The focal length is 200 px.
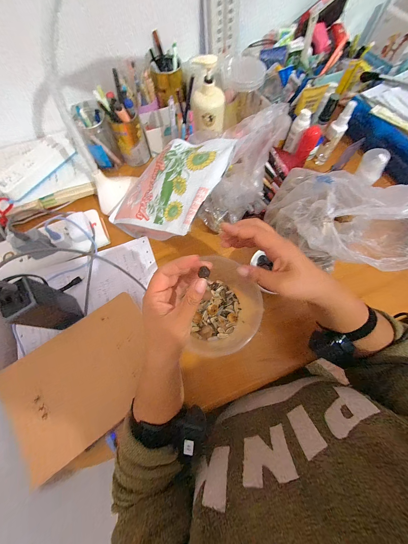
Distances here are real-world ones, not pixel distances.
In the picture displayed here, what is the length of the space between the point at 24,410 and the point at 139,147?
59.2cm

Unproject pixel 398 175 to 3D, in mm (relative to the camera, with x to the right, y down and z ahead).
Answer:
(503, -251, 528)

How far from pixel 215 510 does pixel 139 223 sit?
0.398 metres

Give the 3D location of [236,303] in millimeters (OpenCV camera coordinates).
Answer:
(67, 64, 417)

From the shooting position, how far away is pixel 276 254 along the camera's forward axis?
25.0cm

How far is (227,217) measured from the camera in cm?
44.2

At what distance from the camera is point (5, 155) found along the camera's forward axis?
515 mm

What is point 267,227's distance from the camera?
26.1 cm

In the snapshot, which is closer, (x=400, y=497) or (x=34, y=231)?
(x=400, y=497)

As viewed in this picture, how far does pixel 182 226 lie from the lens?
0.301 m

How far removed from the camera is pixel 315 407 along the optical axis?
29.7 cm

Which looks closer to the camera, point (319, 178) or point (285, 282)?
point (285, 282)

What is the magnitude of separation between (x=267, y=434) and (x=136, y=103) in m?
0.727

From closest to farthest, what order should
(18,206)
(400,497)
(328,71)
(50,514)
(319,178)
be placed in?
(400,497) < (319,178) < (50,514) < (18,206) < (328,71)

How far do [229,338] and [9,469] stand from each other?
0.417 m

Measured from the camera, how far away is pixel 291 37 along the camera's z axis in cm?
49.7

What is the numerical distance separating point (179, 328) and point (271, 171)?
45.8 centimetres

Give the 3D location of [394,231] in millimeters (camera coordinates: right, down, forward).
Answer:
(316, -68, 339)

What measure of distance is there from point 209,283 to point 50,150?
19.41 inches

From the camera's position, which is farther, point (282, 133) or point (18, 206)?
point (282, 133)

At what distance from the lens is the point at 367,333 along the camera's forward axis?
0.992ft

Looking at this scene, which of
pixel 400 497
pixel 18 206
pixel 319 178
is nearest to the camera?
pixel 400 497

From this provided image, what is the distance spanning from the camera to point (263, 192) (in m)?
0.480
